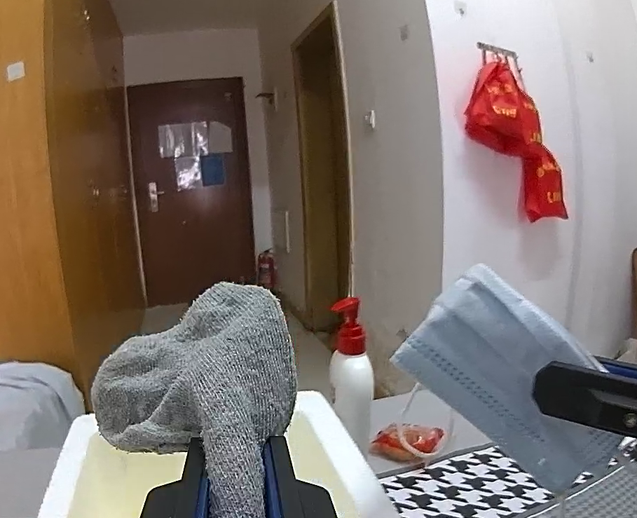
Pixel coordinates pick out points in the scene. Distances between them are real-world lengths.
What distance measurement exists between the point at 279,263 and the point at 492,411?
3.641 m

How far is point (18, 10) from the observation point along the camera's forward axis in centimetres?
99.5

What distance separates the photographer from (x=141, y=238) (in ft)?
11.881

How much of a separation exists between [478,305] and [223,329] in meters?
0.090

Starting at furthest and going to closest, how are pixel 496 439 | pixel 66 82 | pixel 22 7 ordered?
pixel 66 82, pixel 22 7, pixel 496 439

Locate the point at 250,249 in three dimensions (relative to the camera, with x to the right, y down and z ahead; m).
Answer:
(-0.623, -0.093, 3.966)

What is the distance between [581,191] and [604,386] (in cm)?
194.8

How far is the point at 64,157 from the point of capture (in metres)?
1.320

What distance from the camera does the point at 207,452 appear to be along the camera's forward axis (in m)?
0.095

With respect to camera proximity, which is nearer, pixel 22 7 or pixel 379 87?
pixel 22 7

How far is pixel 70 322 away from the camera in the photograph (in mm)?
1225

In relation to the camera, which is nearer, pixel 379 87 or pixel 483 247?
pixel 483 247

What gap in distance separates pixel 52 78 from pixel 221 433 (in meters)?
1.532

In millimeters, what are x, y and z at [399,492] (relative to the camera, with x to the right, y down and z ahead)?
(95, 238, 403)

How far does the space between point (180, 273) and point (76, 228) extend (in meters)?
2.367

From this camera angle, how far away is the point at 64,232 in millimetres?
1246

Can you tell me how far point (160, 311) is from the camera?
11.671 ft

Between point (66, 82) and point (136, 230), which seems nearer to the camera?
point (66, 82)

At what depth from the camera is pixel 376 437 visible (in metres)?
0.490

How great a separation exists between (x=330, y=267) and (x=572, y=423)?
2.838m

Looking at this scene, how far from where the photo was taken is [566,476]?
0.132 meters

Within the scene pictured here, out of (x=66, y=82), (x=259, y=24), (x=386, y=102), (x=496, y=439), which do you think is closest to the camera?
(x=496, y=439)

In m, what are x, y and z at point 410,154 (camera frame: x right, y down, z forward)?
(0.363, -0.409, 1.625)
